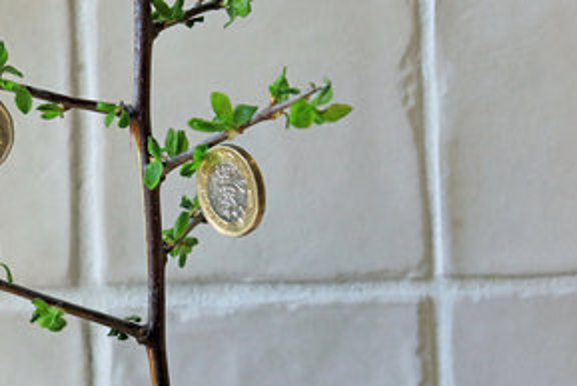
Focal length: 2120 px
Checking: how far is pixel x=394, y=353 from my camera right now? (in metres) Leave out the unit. 0.649
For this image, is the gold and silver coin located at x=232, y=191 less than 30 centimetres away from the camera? Nope
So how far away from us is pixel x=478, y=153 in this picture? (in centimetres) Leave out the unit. 64.4
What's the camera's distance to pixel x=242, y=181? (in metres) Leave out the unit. 0.550
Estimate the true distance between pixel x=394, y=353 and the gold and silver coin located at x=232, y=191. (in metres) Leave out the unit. 0.119
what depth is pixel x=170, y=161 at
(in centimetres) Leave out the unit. 55.7
